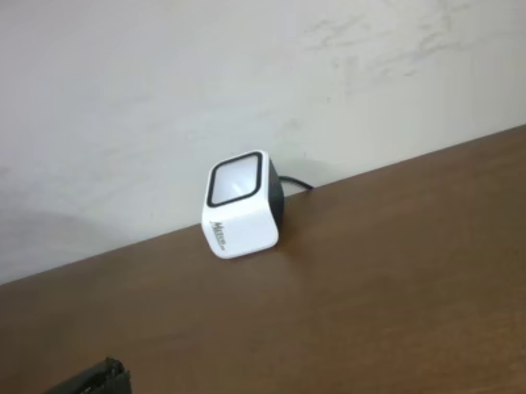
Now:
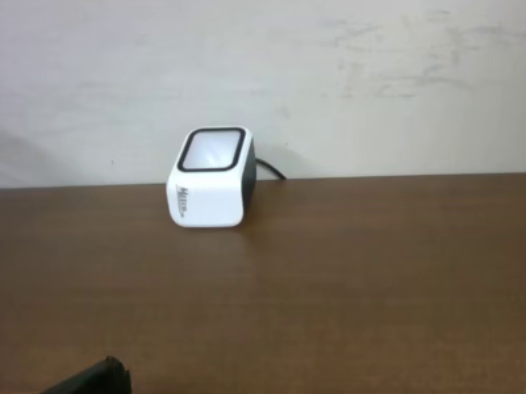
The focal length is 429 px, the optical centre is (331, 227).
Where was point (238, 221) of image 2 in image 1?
[275, 240]
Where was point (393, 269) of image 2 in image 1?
[434, 250]
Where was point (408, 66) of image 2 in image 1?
[401, 45]
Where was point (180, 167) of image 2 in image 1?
[210, 203]
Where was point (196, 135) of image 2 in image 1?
[218, 170]
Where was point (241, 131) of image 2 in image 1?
[258, 155]
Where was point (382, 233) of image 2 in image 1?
[416, 216]
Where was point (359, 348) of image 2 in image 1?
[415, 337]
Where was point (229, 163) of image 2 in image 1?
[253, 188]
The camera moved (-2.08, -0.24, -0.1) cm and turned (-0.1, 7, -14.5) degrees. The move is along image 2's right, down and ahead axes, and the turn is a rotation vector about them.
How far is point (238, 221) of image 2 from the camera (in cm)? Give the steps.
In image 1: (275, 240)
Lens distortion: small
Without the rotation = (275, 240) rotated by (0.1, -7, 14.5) degrees = (220, 218)
Disparity in x = 220 − 238 = -18 px
Pixels from centre = 220 − 331 = -111 px
Depth = (focal length × move right − pixels from centre × move ahead) / disparity = (429 × (-2.08) − (-111) × (-0.1)) / (-18) = (-892.32 − 11.1) / (-18) = -903.42 / (-18) = 50.2 cm
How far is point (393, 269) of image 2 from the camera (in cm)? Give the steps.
In image 1: (434, 250)
Lens distortion: small
Without the rotation = (434, 250) rotated by (0.1, -7, 14.5) degrees = (372, 267)
Disparity in x = 372 − 393 = -21 px
Pixels from centre = 372 − 331 = 41 px
Depth = (focal length × move right − pixels from centre × move ahead) / disparity = (429 × (-2.08) − 41 × (-0.1)) / (-21) = (-892.32 − (-4.1)) / (-21) = -888.22 / (-21) = 42.3 cm
